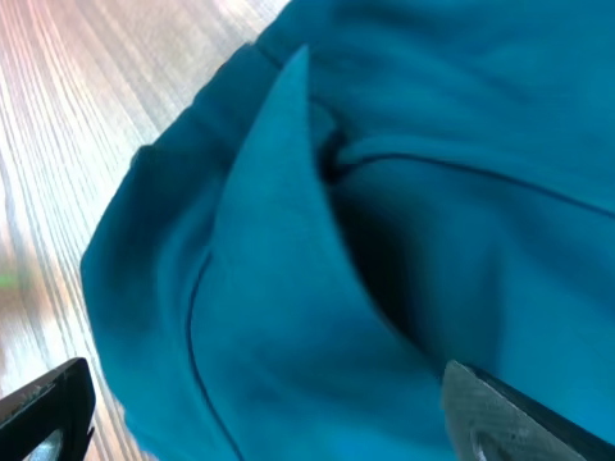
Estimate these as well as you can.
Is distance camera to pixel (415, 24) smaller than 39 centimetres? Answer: Yes
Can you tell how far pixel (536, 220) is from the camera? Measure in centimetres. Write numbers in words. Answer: Seventeen centimetres
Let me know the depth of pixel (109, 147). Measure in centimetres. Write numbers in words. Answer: Twenty-nine centimetres
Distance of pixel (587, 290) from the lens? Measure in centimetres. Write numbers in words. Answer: Sixteen centimetres
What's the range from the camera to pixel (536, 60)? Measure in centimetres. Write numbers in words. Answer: Eighteen centimetres
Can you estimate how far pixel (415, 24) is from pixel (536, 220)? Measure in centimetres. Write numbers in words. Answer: Ten centimetres
